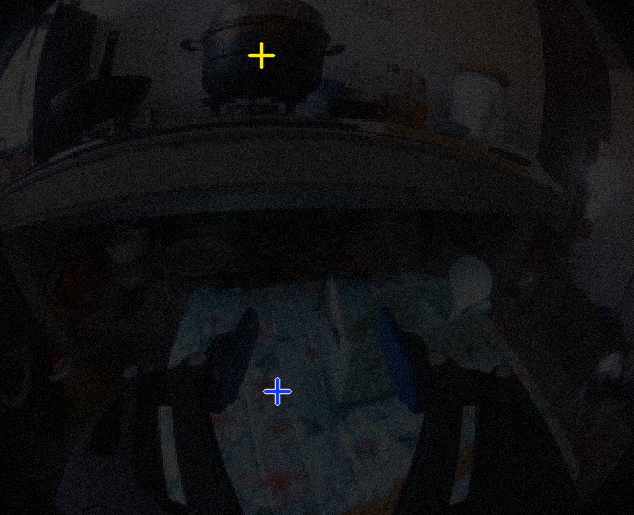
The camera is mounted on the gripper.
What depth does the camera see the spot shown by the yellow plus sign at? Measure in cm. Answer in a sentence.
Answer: The camera is separated from the spot shown by the yellow plus sign by 31.6 cm.
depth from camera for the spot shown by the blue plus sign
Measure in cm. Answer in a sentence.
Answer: From the lens, the spot shown by the blue plus sign is about 26.9 cm away.
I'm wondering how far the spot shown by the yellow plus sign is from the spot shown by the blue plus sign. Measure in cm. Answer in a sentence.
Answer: The segment joining the spot shown by the blue plus sign and the spot shown by the yellow plus sign has a length of 52.6 cm.
